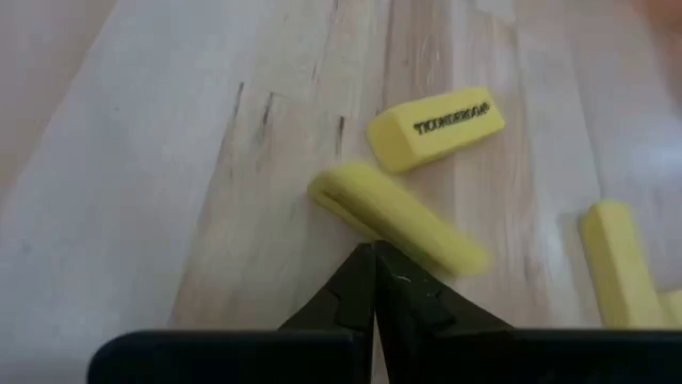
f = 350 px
Prompt: How wide does the hand have to open to take the yellow eraser near 429,126?
Response: It's about 2.3 cm across.

Prompt: distance camera the pale yellow rectangular eraser-like block near 631,309
Response: I'd say 13.7 cm.

Prompt: For this image, determine the depth of the yellow eraser near 429,126.
Response: 12.9 cm.

